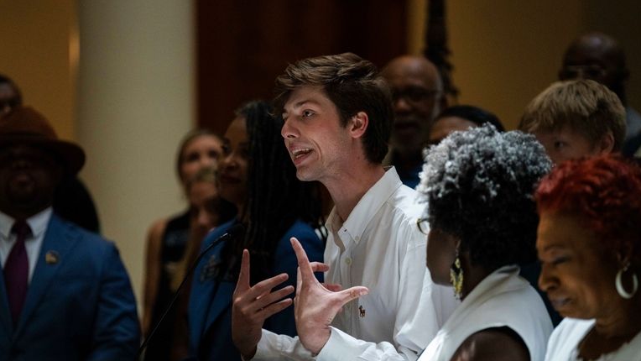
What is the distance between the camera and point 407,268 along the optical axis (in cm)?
561

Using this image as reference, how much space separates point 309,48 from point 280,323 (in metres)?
7.10

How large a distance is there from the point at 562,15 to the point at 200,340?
3.30 meters

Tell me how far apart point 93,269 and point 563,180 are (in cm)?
351

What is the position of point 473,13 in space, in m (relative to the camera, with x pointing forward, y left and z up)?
(10.87, -0.73, 0.80)

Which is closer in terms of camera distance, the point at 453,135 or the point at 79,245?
the point at 453,135

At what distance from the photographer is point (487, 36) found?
1065cm

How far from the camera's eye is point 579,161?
454 centimetres

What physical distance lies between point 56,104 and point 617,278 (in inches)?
302

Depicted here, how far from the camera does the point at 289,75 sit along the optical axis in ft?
19.7

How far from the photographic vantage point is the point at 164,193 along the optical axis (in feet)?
40.3

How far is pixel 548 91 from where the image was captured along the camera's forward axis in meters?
6.49

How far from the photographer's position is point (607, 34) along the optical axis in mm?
8861

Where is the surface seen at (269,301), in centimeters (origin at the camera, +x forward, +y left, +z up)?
(581, 13, -31)

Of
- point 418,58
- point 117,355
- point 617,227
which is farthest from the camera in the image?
point 418,58

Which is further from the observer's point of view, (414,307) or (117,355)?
(117,355)

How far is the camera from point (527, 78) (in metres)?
9.70

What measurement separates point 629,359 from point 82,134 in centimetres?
797

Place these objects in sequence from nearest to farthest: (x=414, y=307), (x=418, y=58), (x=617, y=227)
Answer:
(x=617, y=227), (x=414, y=307), (x=418, y=58)

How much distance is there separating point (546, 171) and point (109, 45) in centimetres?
734

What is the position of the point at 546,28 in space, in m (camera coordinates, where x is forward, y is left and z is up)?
(9.65, -0.96, 0.64)

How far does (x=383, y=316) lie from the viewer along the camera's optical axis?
570 centimetres
